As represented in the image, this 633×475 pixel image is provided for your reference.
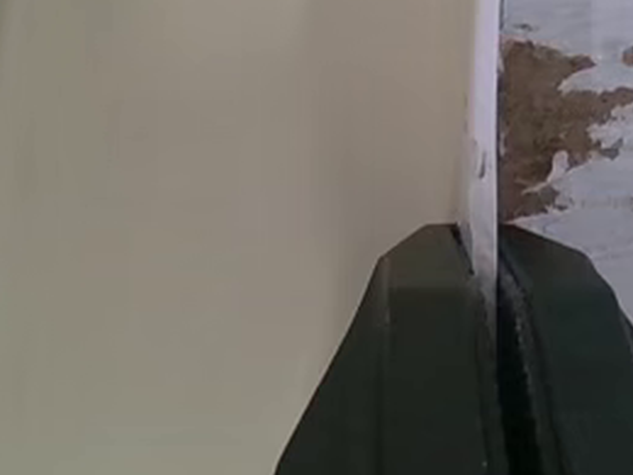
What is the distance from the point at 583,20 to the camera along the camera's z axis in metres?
0.102

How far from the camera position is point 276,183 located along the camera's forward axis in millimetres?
111

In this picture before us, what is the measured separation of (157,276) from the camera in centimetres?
11.3

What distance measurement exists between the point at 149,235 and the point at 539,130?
0.150 ft

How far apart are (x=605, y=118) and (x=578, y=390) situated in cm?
4.4

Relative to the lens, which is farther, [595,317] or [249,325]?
[249,325]

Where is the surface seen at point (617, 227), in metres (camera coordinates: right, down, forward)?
(0.033, -0.001, 0.103)

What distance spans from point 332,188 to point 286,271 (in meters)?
0.011

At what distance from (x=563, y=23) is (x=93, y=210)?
5.7 centimetres

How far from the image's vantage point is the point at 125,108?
0.112 meters

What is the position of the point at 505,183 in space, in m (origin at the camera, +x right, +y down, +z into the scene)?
(0.020, -0.006, 0.102)

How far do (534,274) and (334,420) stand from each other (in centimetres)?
2.2

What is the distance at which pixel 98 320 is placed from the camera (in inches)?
4.51

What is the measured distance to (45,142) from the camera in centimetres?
11.4

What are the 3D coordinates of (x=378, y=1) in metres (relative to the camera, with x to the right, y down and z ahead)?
(0.007, -0.027, 0.107)

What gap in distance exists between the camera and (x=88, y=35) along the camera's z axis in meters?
0.112

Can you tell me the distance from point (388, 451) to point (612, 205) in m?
0.050

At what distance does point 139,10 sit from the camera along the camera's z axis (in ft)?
0.366

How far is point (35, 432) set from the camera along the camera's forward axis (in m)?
0.115
